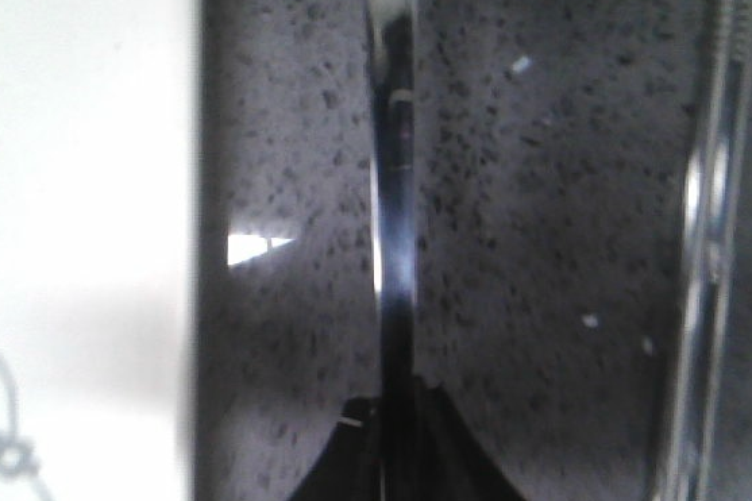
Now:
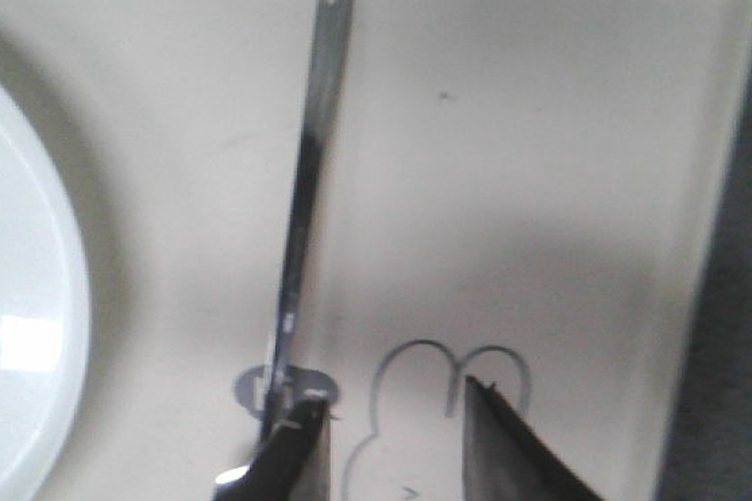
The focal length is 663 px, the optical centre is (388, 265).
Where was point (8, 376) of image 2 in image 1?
out of view
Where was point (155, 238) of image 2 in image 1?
out of view
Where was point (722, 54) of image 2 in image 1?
out of view
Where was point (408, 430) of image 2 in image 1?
out of view
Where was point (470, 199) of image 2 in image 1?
out of view
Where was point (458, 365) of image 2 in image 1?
out of view
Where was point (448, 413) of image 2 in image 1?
out of view
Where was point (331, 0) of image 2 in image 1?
out of view
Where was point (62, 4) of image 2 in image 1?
out of view
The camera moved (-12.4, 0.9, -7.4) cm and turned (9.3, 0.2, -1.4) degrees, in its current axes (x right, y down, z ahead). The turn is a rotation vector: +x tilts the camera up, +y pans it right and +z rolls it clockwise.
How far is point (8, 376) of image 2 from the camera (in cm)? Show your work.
Match in image 1: out of view, so can't triangulate
Estimated depth ≈ 19.7 cm
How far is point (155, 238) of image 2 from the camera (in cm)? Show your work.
Match in image 1: out of view, so can't triangulate
Estimated depth ≈ 19.9 cm
